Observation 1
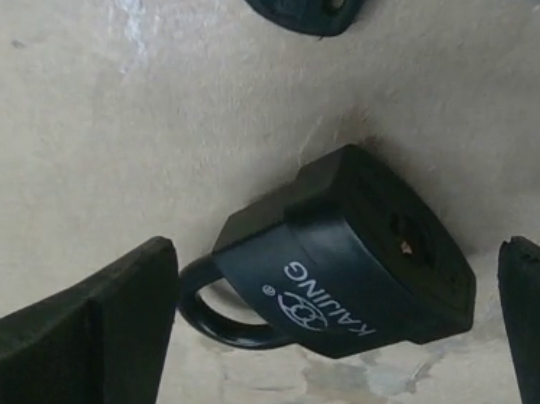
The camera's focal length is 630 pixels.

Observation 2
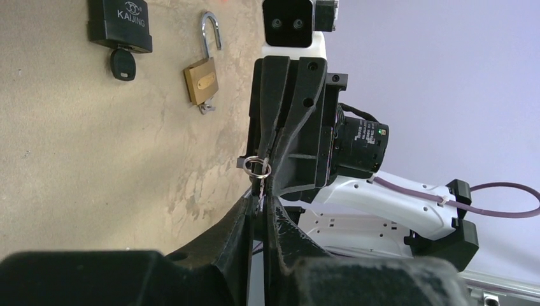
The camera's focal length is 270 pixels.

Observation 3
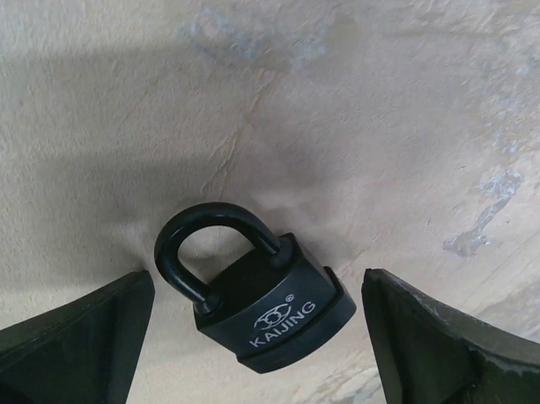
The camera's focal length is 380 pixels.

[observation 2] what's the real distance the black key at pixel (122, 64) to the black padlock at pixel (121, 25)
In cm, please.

3.3 centimetres

